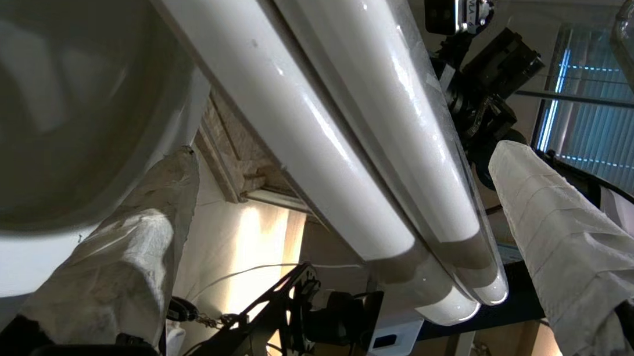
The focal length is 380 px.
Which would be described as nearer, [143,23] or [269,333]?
[143,23]

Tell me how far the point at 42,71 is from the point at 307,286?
0.451m

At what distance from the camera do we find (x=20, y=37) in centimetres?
31.7

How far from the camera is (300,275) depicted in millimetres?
614

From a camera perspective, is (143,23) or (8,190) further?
(143,23)

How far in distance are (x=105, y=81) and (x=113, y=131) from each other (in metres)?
0.052

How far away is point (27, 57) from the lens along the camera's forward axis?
1.054ft

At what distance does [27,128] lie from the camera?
12.27 inches

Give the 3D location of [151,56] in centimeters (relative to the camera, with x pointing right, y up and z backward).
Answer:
(-15.8, 11.6, -35.9)

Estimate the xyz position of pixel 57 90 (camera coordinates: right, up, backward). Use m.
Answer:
(-0.230, 0.078, -0.333)

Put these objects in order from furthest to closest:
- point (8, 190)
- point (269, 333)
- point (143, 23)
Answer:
point (269, 333)
point (143, 23)
point (8, 190)

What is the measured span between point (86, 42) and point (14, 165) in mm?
130

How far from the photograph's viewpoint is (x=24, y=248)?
0.723 ft

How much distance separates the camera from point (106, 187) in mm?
301

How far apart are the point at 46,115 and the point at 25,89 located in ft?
0.086

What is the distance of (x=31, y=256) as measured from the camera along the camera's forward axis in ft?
0.741

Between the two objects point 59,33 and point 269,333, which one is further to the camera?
point 269,333

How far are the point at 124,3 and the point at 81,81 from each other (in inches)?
3.30

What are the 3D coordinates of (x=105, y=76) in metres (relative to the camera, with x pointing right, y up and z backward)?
(-0.198, 0.095, -0.353)

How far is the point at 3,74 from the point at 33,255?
17.8 cm

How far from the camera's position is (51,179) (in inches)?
11.80

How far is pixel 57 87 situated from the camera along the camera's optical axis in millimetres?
333

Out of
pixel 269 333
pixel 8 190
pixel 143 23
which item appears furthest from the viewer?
pixel 269 333
